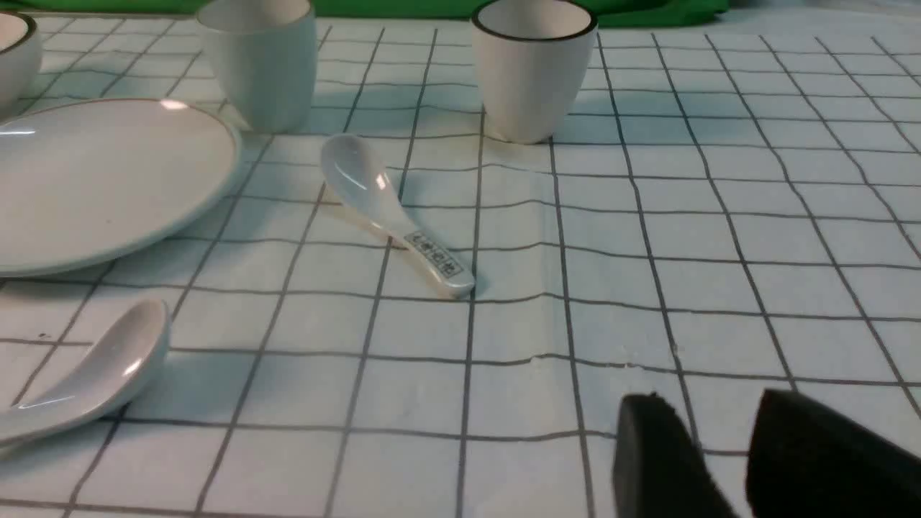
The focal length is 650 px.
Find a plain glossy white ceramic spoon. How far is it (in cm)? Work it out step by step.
Location: (101, 375)
Opposite edges: (14, 447), (170, 321)
Size in pixels = √((170 - 14)² + (447 - 321)²) = 201 px
True size ≈ 8.0 cm
Distance = focal length · true size / size in pixels = 650 · 8.0 / 201 = 25.9 cm
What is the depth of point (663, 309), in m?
0.330
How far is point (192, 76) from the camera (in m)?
0.525
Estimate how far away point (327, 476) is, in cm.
25.9
